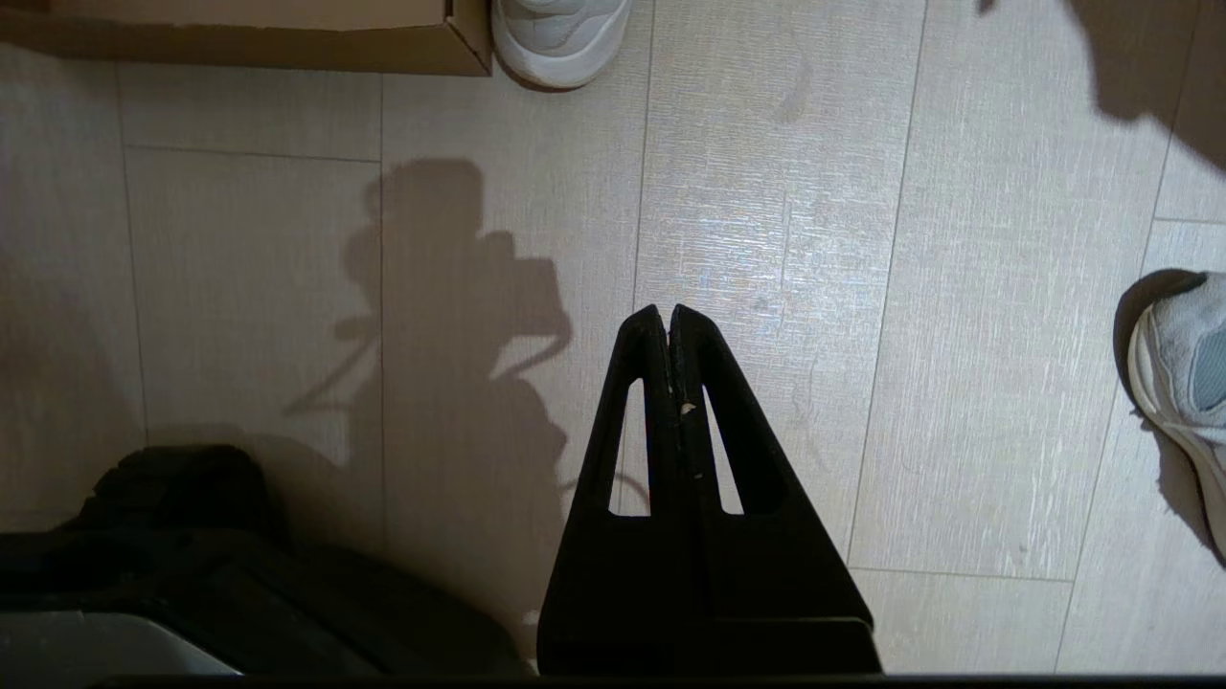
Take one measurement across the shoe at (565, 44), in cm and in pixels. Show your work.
Real span ≈ 8.8 cm
Edges: (495, 44), (620, 44)
Apparent span = 620 - 495 = 125 px
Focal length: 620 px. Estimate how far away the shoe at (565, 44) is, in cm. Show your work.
Distance from the camera = focal length × real span / apparent span = 620 × 8.8 / 125 = 43.6 cm
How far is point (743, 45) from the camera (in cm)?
45.3
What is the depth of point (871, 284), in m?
0.479
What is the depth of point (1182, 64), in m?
0.445
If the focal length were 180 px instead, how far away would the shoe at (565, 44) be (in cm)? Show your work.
Distance from the camera = focal length × real span / apparent span = 180 × 8.8 / 125 = 12.7 cm
